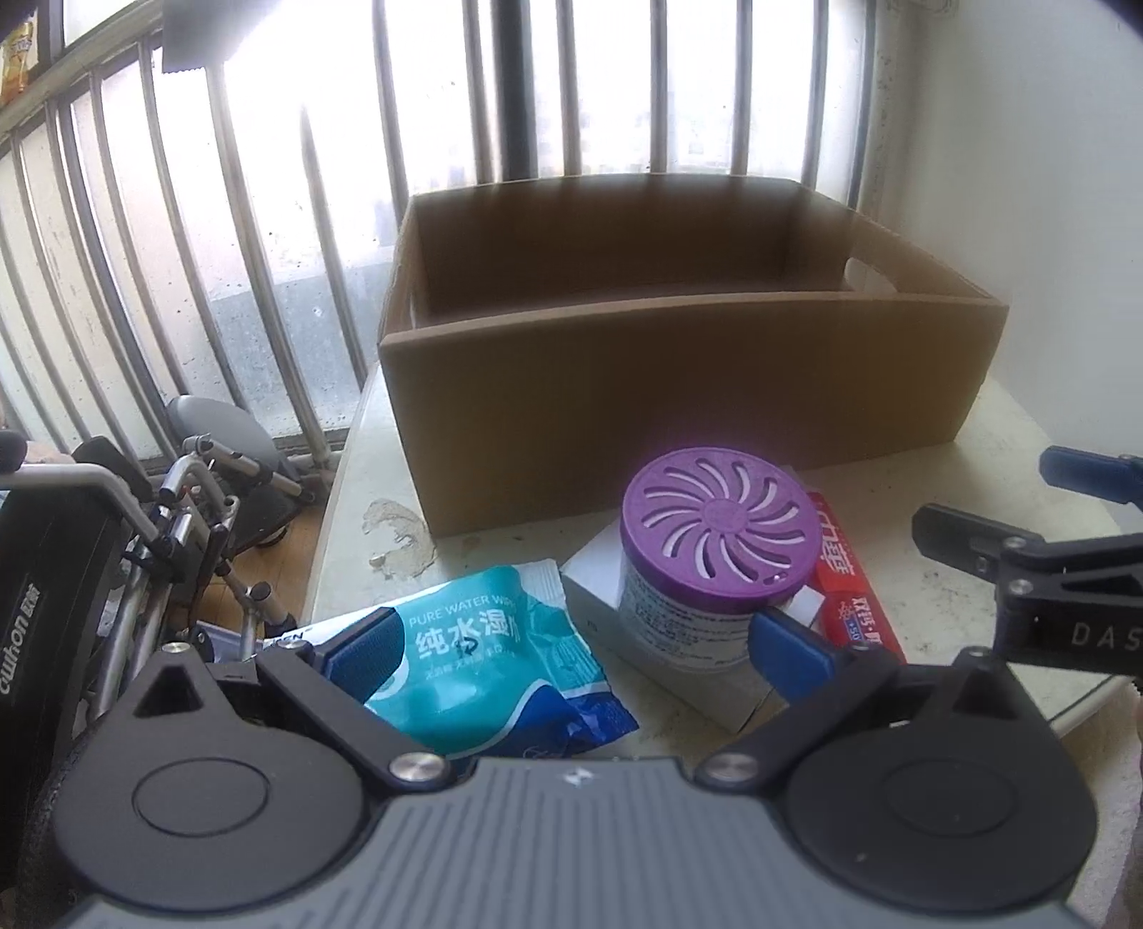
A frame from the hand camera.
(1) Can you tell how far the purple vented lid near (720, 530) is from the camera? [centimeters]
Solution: 21.2 cm
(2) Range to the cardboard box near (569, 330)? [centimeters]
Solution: 25.9 cm
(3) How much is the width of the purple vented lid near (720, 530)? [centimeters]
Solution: 8.5 cm
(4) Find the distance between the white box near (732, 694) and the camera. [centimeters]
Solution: 22.8 cm
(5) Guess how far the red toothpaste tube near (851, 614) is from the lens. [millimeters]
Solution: 265 mm
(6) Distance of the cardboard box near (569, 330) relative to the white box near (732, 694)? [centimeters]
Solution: 19.4 cm
